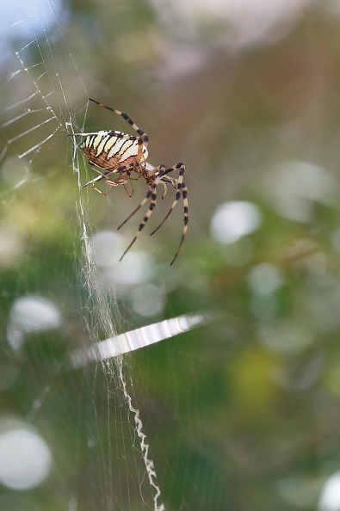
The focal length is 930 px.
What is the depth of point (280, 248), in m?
0.201
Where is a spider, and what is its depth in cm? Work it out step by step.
Location: (127, 162)
Opposite edges: (89, 98), (186, 230)
Apparent size = √((186 - 89)² + (230 - 98)²) = 164 px
Actual size ≈ 2.6 cm
Distance = focal length × actual size / apparent size = 930 × 2.6 / 164 = 14.7 cm
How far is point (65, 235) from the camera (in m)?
0.187
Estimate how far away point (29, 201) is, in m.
0.201
